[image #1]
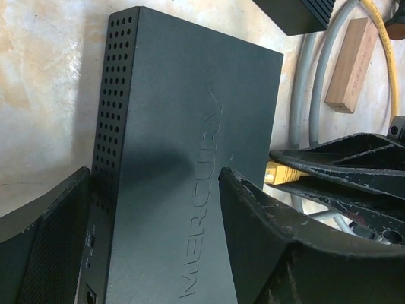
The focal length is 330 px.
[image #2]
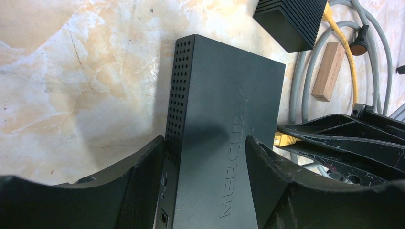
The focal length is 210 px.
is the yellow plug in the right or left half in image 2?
right

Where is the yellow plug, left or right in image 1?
right

